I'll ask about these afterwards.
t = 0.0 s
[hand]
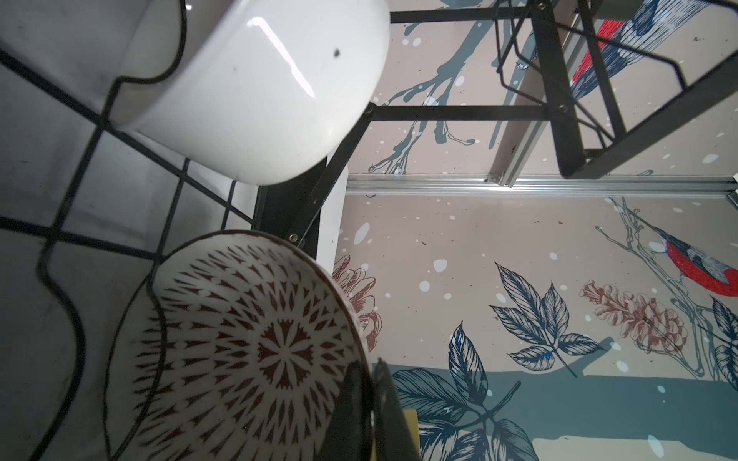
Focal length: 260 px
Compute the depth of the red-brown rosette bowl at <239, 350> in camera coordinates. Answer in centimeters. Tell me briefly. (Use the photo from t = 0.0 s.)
13.7 centimetres.
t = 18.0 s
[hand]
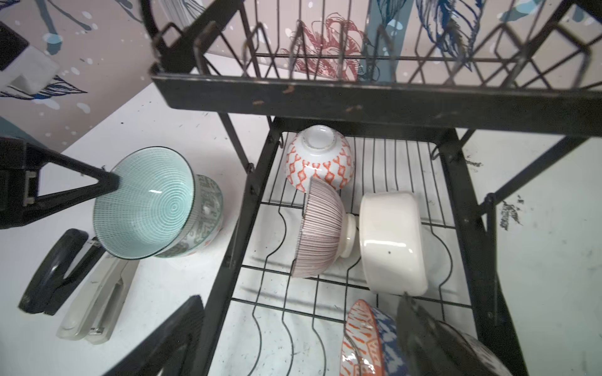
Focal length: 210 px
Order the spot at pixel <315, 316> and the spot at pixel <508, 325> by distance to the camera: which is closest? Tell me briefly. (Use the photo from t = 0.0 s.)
the spot at pixel <315, 316>
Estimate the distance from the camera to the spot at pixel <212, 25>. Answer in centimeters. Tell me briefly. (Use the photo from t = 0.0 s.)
The spot at pixel <212, 25> sits about 5.7 centimetres away.
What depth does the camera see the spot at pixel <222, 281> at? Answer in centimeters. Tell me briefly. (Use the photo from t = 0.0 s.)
Approximately 12.6 centimetres.
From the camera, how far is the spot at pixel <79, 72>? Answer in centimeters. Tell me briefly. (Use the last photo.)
Roughly 49.4 centimetres.
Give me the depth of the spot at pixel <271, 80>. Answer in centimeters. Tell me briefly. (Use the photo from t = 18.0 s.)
It's about 9.6 centimetres away.
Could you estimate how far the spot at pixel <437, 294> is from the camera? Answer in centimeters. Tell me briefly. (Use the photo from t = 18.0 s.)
Approximately 26.3 centimetres.
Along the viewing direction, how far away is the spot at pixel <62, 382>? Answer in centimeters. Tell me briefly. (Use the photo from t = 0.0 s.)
Its depth is about 9.5 centimetres.
